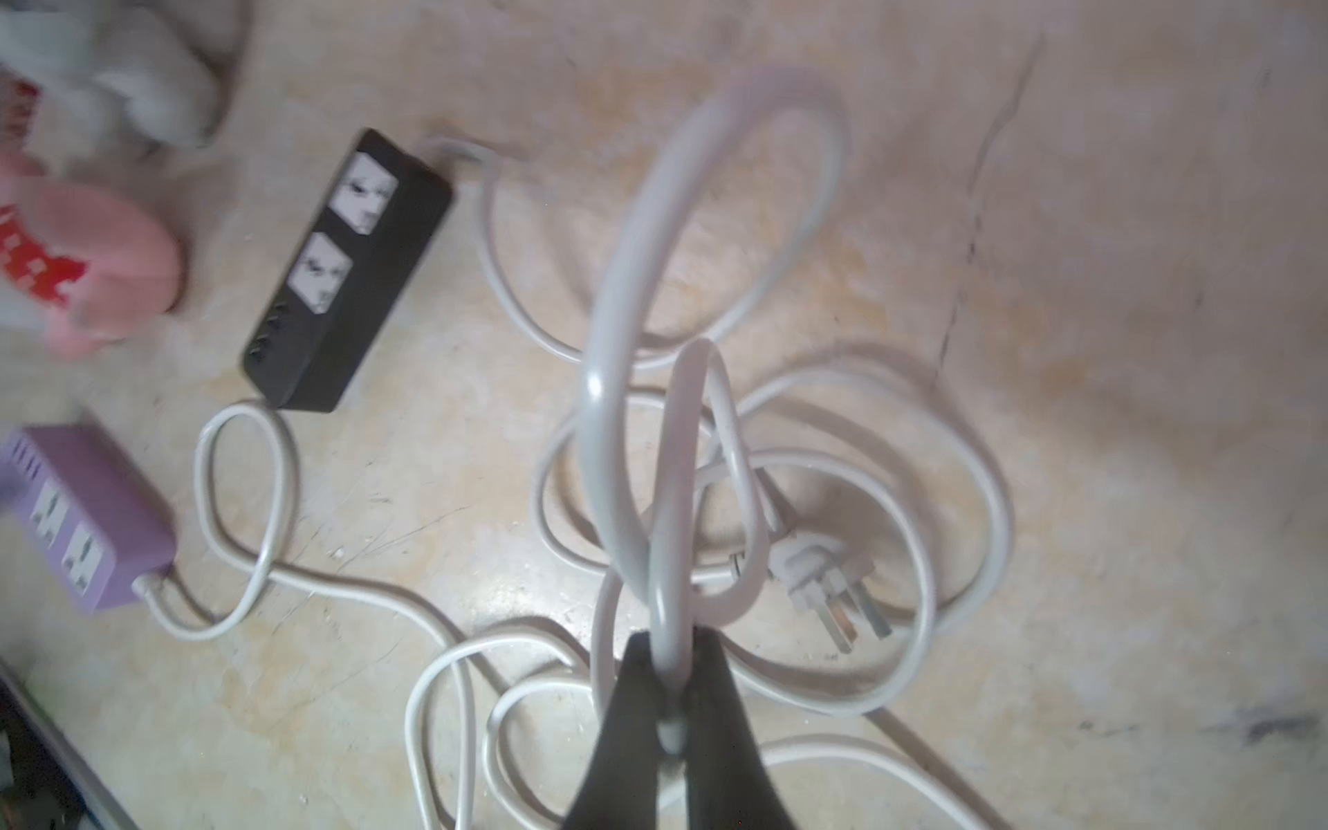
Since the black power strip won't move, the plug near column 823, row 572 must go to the left in the image to meet it.
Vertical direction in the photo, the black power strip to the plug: down.
